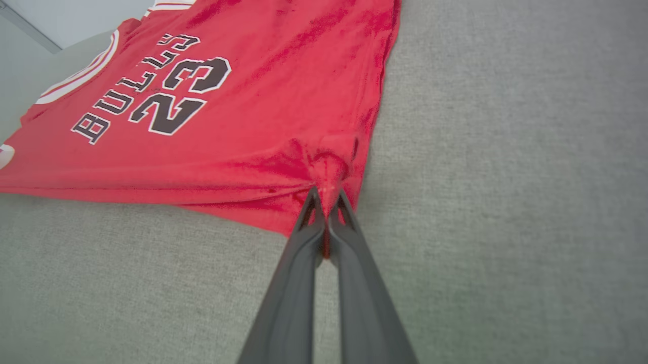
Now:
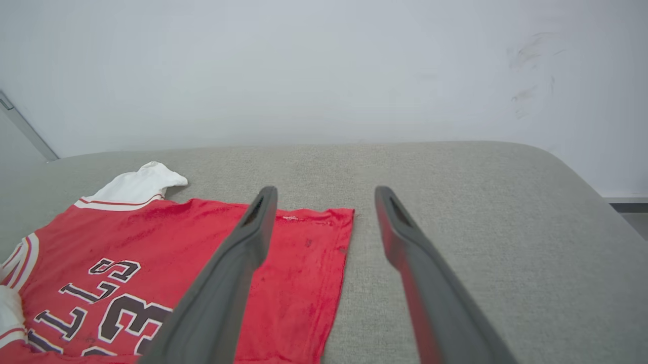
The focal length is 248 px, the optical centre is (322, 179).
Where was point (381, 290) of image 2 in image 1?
[398, 132]
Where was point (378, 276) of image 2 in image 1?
[395, 115]
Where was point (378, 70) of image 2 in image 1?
out of view
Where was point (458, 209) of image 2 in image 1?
[539, 17]
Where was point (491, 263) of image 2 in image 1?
[587, 88]
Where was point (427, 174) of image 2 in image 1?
out of view
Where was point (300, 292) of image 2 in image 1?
[282, 140]
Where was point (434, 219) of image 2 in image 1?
[496, 34]
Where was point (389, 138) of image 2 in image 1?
out of view
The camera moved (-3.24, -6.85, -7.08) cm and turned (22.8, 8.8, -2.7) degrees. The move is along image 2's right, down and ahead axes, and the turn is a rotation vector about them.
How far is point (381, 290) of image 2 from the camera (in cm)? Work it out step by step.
Same point in image 1: (398, 132)
Lens distortion: small
With the camera's turn undone = (398, 132) rotated by (-22.8, -8.8, 2.7) degrees = (358, 235)
Shift in y = 235 - 290 = -55 px
Pixels from centre = 235 - 179 = 56 px
Depth = (focal length · move down - pixels from centre · move ahead) / shift = (248 · (-6.85) - 56 · (-7.08)) / (-55) = (-1698.8 - (-396.48)) / (-55) = -1302.32 / (-55) = 23.7 cm
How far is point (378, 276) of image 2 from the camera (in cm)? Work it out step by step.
Same point in image 1: (395, 115)
Lens distortion: small
With the camera's turn undone = (395, 115) rotated by (-22.8, -8.8, 2.7) degrees = (354, 218)
Shift in y = 218 - 276 = -58 px
Pixels from centre = 218 - 179 = 39 px
Depth = (focal length · move down - pixels from centre · move ahead) / shift = (248 · (-6.85) - 39 · (-7.08)) / (-58) = (-1698.8 - (-276.12)) / (-58) = -1422.68 / (-58) = 24.5 cm
